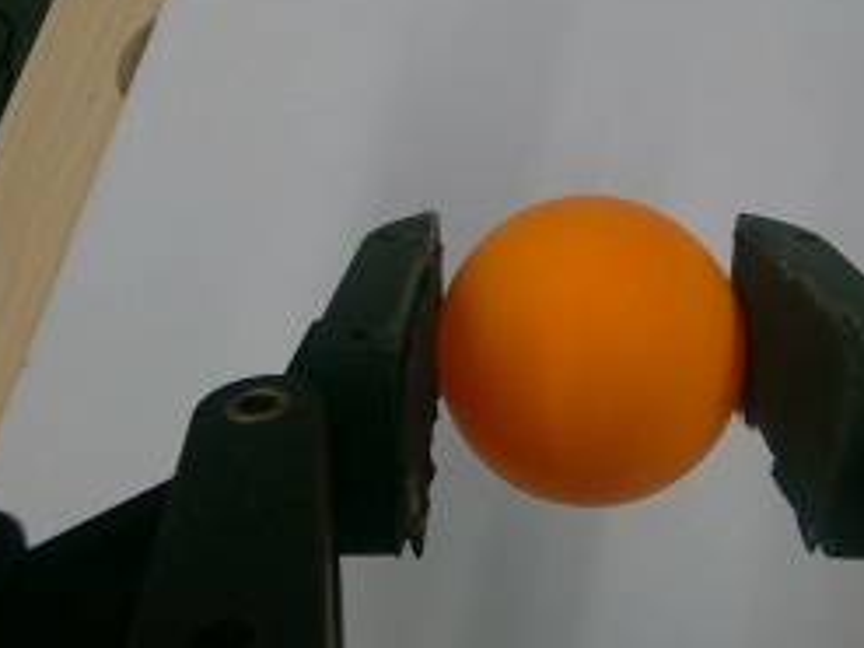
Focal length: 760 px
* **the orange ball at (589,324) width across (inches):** 1.4
